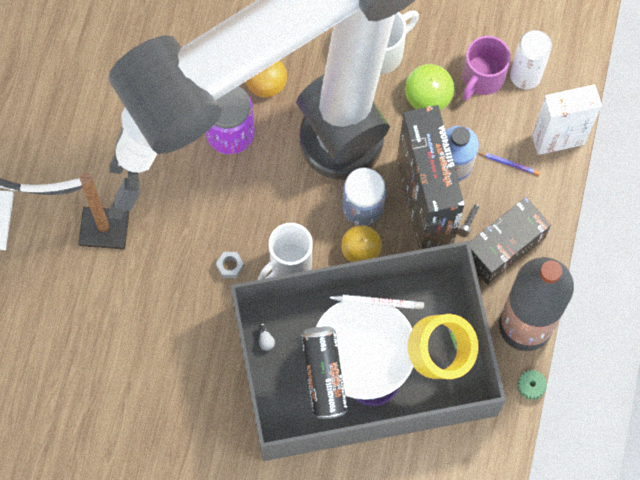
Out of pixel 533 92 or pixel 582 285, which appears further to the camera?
pixel 582 285

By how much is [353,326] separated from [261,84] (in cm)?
43.6

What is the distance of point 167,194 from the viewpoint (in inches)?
112.26

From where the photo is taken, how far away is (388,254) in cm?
282.3

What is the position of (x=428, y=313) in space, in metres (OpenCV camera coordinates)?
(0.176, 0.119, 2.790)

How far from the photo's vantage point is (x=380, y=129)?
274.5 centimetres

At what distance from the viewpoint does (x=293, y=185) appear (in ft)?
9.375

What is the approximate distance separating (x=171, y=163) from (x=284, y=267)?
0.293m

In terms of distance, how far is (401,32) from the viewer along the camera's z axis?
288.3 centimetres

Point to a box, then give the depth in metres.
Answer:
(508, 240), 2.755 metres

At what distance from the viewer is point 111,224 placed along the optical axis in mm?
2819

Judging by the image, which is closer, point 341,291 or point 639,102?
point 341,291

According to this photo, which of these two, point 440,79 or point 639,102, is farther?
point 639,102

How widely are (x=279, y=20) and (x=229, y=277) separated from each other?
2.164ft

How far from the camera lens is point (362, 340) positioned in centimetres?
274.3

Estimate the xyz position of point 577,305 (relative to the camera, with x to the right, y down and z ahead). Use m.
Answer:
(0.543, 0.138, 3.632)

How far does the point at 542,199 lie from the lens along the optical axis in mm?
2853

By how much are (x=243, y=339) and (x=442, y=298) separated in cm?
35.3

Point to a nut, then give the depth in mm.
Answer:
[230, 257], 2807 mm
